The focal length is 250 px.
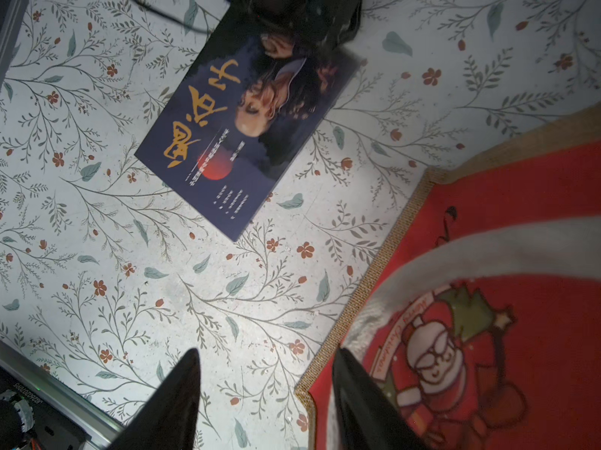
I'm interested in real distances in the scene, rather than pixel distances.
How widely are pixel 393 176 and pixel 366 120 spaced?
0.199 feet

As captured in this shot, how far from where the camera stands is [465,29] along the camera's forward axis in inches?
10.43

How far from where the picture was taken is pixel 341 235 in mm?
269

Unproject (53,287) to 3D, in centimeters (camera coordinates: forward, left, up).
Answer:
(28.5, 31.1, -7.4)

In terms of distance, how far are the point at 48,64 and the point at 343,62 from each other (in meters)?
0.37

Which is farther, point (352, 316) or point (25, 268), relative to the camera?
point (25, 268)

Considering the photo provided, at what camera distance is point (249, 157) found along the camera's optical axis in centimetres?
27.3

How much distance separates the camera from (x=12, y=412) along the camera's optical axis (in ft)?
0.88

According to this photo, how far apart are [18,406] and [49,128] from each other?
32.3cm

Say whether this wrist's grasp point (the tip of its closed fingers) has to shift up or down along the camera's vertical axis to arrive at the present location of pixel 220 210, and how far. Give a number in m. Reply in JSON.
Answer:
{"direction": "up", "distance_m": 0.064}

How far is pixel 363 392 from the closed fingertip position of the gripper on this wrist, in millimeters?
35

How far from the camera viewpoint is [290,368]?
0.27 meters

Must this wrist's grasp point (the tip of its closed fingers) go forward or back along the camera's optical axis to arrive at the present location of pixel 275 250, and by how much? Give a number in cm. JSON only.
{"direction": "forward", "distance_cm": 17.6}

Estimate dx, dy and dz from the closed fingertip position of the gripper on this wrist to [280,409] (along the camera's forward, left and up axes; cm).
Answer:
(17.5, 1.2, -13.3)

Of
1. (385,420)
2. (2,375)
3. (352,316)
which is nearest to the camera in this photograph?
(385,420)

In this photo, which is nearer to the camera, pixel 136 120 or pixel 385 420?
pixel 385 420

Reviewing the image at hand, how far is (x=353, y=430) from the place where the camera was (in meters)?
0.08

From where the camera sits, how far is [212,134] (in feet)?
0.90

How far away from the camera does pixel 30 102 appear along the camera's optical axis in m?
0.29

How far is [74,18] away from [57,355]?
0.40 m

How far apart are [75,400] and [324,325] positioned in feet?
1.05

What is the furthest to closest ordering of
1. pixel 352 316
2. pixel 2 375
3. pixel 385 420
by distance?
pixel 2 375 > pixel 352 316 > pixel 385 420

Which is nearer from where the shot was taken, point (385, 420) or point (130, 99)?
point (385, 420)

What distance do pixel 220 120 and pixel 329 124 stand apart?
12.0 centimetres

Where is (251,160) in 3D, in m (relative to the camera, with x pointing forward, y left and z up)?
(0.273, 0.055, 0.067)

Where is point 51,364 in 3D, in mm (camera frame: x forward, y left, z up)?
(286, 314, -165)

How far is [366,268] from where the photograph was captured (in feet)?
0.88
